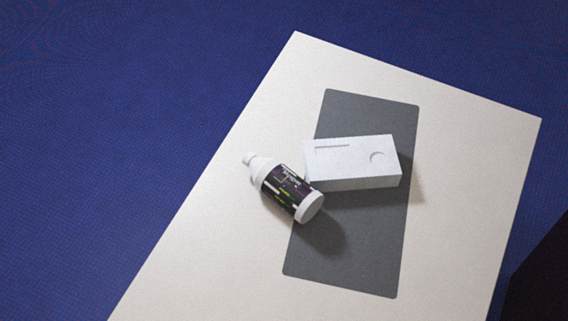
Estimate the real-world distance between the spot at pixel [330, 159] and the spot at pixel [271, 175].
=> 131 millimetres.
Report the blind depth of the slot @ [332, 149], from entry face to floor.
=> 3 millimetres.
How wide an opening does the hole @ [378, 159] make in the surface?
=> 37 millimetres.
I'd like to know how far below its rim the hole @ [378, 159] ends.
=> 4 millimetres.
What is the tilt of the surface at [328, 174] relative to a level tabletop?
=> 0°.
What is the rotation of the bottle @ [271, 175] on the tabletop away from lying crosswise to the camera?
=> 43°.
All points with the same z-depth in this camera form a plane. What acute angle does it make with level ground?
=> 34°.
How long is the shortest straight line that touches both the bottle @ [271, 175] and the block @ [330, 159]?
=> 5 millimetres.
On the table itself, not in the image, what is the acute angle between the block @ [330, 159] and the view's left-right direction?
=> 7°.
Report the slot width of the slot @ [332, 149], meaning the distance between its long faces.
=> 20 millimetres.
